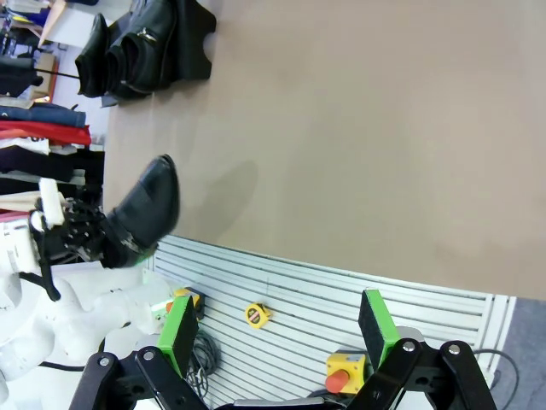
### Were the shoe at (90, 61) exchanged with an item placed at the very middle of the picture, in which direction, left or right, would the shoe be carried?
Right

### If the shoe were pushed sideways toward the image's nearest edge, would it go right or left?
Left

